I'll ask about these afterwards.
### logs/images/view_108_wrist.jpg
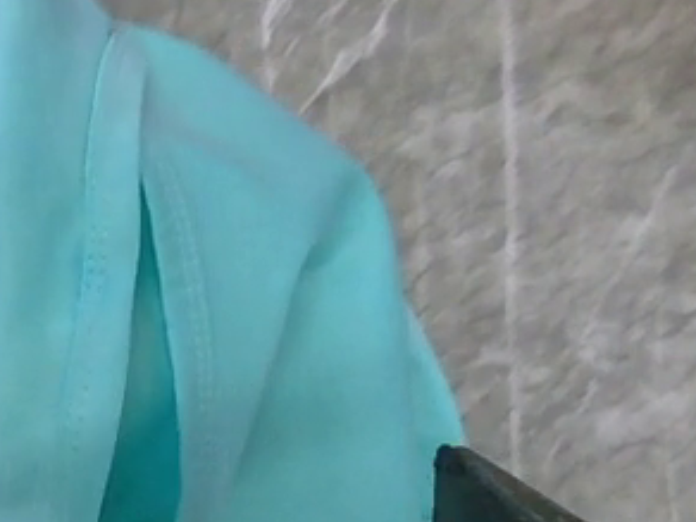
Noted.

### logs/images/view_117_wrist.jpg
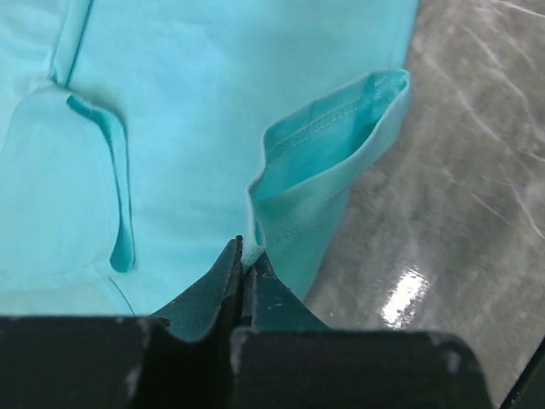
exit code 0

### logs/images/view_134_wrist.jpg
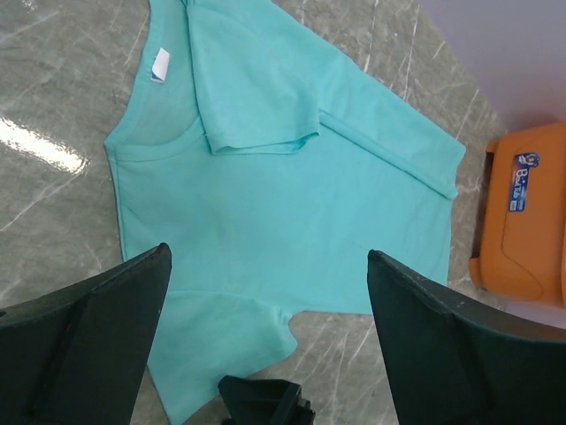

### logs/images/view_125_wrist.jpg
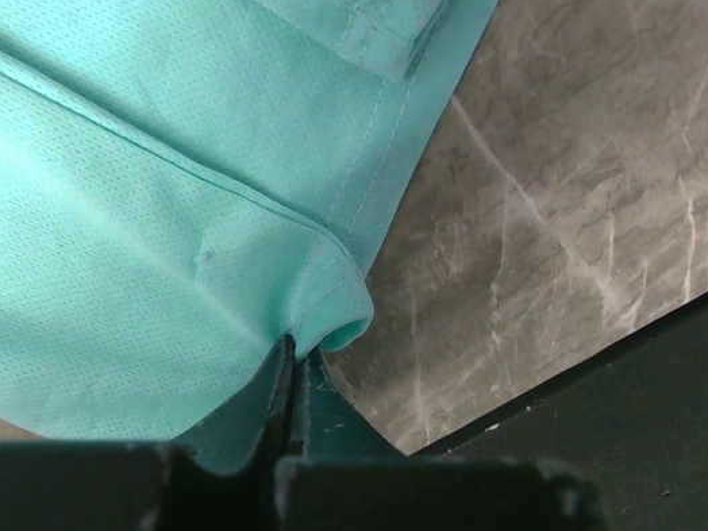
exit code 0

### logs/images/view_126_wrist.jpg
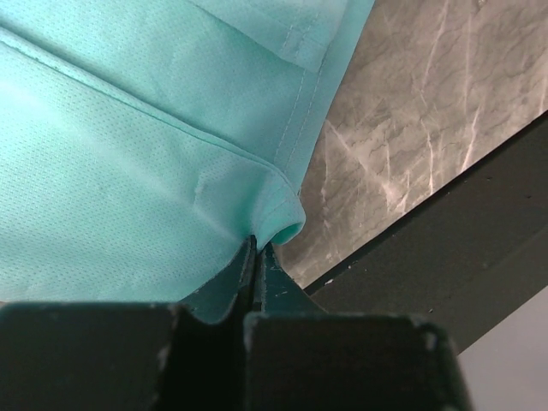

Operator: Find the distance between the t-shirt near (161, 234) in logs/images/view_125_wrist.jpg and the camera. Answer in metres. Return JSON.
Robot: {"estimate_m": 0.13}
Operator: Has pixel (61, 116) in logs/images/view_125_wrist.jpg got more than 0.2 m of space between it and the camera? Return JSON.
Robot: {"estimate": false}
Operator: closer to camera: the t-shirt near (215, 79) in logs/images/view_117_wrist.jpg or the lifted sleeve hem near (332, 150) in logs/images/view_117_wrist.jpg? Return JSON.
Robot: {"estimate": "lifted sleeve hem"}
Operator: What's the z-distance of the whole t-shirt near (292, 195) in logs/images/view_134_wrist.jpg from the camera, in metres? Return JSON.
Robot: {"estimate_m": 0.42}
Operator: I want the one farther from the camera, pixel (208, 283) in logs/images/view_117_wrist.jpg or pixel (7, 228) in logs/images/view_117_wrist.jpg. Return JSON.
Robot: {"estimate": "pixel (7, 228) in logs/images/view_117_wrist.jpg"}
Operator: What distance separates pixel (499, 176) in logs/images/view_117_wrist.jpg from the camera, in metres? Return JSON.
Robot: {"estimate_m": 0.25}
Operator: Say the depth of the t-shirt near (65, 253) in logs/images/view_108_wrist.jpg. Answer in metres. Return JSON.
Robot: {"estimate_m": 0.22}
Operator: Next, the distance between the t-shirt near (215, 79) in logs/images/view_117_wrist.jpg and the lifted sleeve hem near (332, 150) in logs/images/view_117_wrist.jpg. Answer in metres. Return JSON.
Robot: {"estimate_m": 0.13}
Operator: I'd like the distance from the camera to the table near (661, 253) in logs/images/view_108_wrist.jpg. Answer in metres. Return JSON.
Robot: {"estimate_m": 0.42}
